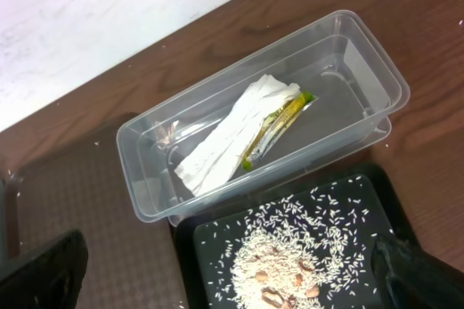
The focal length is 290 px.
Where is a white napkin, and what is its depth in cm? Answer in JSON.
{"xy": [205, 170], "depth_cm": 40.8}
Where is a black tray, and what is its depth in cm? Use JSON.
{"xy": [371, 190], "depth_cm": 35.6}
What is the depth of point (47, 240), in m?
0.480
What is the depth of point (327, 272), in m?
0.348
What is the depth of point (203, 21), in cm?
50.2
